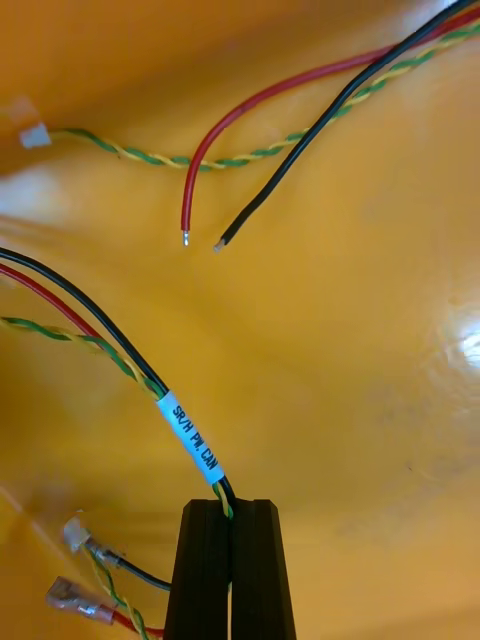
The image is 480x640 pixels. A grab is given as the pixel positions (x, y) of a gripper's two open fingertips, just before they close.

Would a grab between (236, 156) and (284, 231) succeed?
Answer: Yes

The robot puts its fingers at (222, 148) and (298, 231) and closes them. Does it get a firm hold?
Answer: Yes

